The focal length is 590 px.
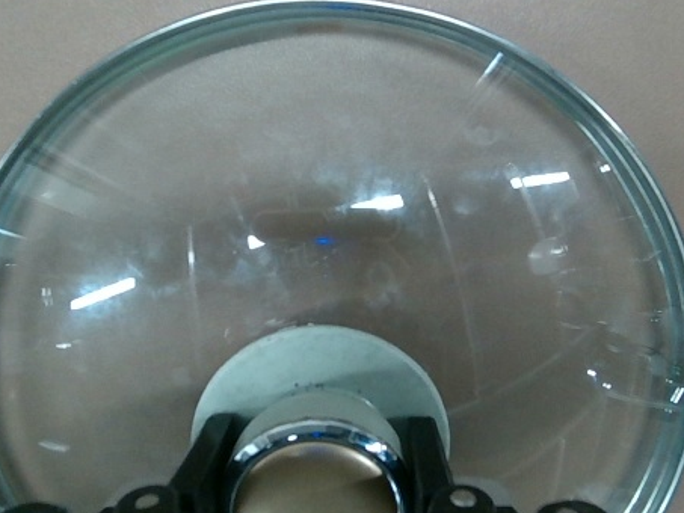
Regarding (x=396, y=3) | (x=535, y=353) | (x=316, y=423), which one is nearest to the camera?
(x=316, y=423)

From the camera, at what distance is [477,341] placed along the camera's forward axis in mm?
193

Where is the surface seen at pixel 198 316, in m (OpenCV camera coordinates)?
(-0.046, 0.019, 0.191)

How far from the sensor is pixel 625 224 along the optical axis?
7.29 inches

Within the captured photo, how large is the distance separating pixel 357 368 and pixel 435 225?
0.055 m

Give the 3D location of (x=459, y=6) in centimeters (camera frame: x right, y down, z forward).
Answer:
(3.6, -7.7, 17.6)

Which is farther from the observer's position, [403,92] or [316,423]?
[403,92]

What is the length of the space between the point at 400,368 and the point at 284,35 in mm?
104

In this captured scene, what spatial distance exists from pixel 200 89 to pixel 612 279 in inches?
5.69

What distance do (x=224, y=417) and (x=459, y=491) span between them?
0.226 ft

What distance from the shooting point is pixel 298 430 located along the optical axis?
0.436 ft

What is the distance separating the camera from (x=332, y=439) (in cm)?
13.2

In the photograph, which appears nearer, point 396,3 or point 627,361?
point 396,3

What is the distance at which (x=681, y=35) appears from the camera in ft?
0.584

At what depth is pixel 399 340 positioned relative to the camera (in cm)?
19.3

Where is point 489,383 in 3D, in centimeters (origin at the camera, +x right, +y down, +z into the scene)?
(5.0, 4.2, 19.7)

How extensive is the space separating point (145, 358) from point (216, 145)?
0.073 m

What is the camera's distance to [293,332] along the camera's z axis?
0.512 ft

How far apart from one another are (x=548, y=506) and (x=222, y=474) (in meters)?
0.079

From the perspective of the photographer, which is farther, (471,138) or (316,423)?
(471,138)

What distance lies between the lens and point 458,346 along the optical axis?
7.63 inches

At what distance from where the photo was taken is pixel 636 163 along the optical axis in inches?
7.13

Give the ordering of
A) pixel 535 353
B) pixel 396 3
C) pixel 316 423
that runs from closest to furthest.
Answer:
pixel 316 423 < pixel 396 3 < pixel 535 353
